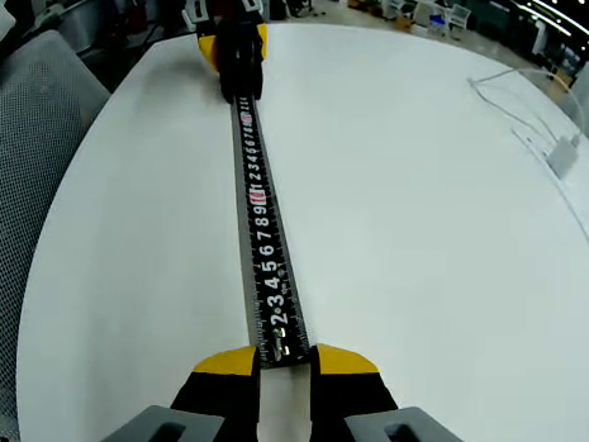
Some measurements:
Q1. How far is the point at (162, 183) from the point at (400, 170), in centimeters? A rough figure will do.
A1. It comes to 19 centimeters.

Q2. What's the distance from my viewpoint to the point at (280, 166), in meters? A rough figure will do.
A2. Its depth is about 0.20 meters.

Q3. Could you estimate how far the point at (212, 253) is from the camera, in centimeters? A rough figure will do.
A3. 15 centimeters.

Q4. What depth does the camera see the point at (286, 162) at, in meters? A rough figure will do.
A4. I'd estimate 0.20 meters.

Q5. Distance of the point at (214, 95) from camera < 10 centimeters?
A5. no

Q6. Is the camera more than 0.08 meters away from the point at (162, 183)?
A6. yes

